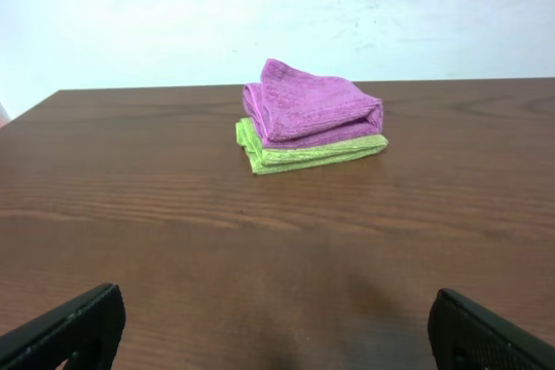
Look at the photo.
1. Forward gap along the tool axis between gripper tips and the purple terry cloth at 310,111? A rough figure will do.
about 0.30 metres
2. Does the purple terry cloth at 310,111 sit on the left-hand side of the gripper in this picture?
no
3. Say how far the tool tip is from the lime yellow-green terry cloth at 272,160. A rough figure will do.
about 0.28 metres
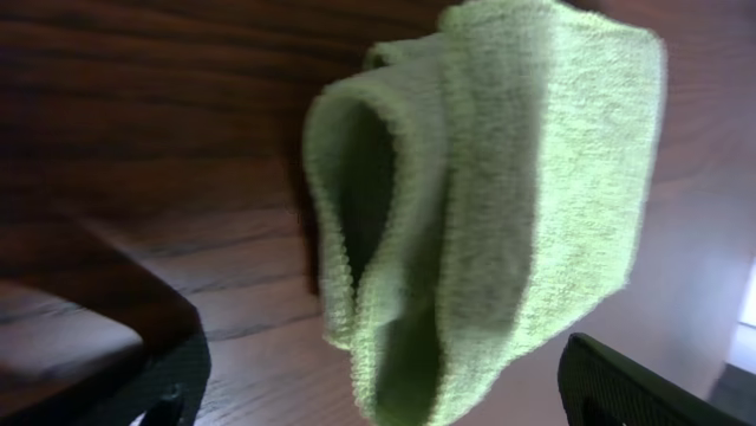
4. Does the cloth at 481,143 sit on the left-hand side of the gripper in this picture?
no
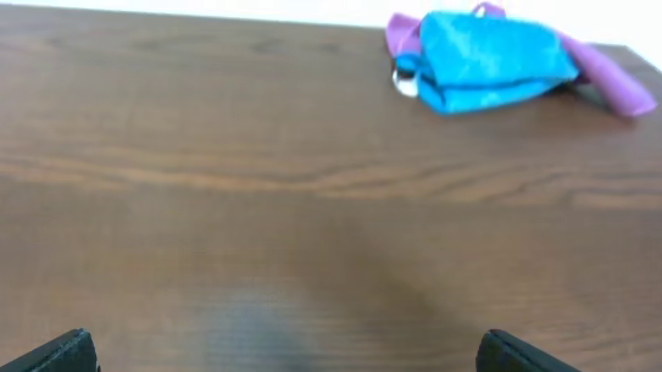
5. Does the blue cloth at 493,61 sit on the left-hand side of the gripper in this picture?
no
